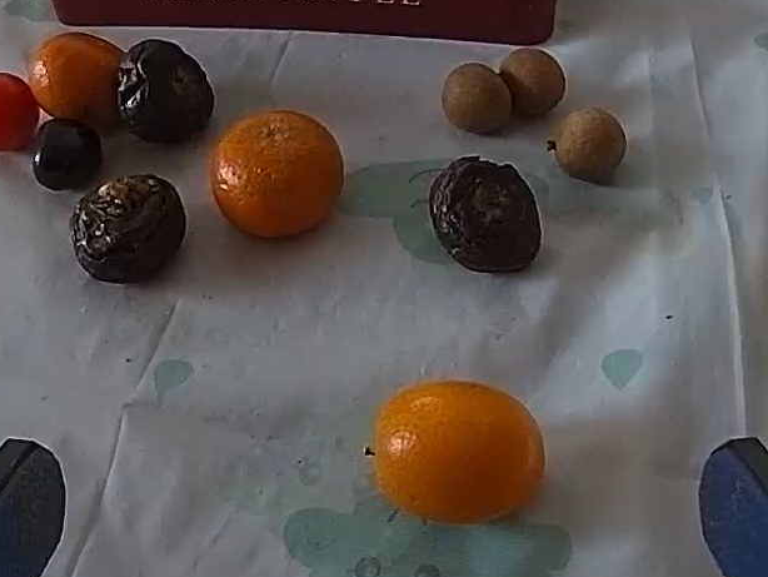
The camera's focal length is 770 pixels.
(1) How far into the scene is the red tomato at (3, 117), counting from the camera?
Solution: 265 mm
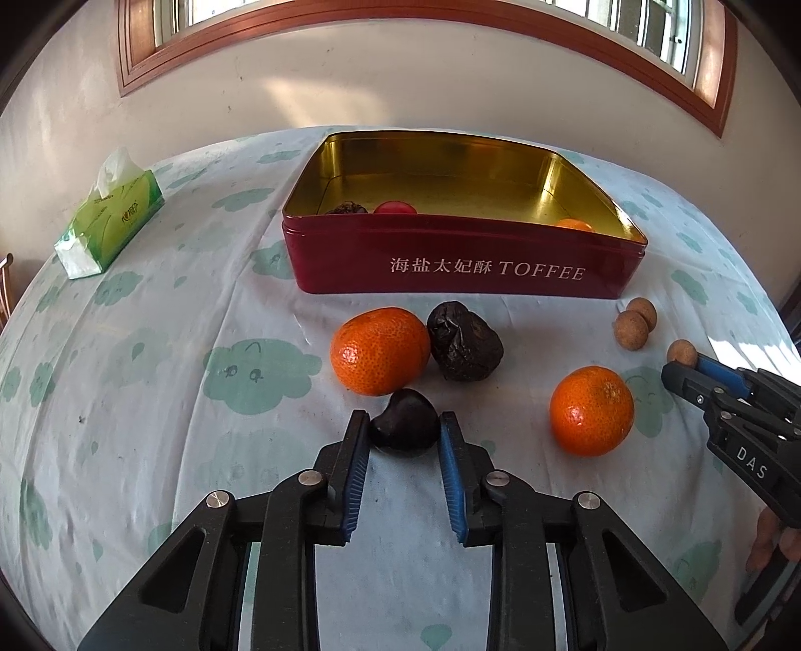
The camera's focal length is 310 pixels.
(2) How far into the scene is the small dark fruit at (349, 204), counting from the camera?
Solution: 186 mm
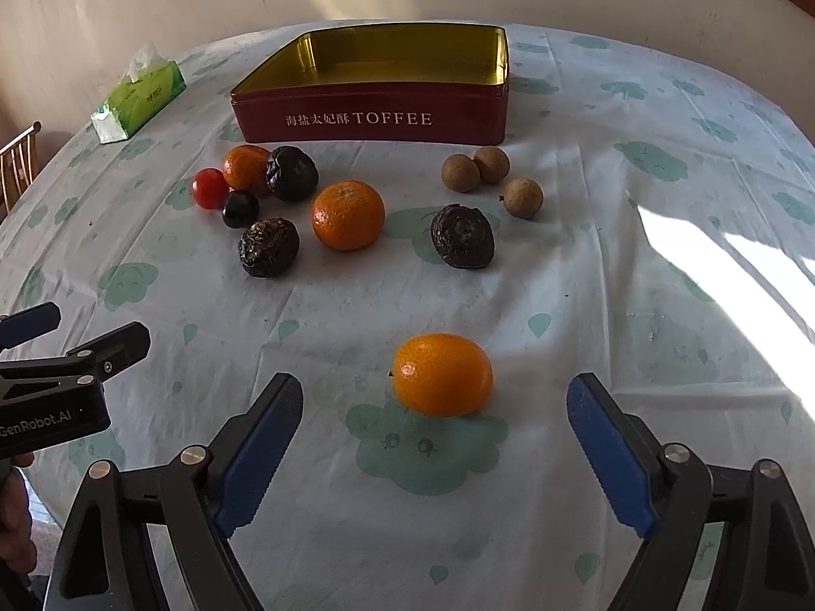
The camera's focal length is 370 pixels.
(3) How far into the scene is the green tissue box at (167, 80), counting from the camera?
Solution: 374 mm
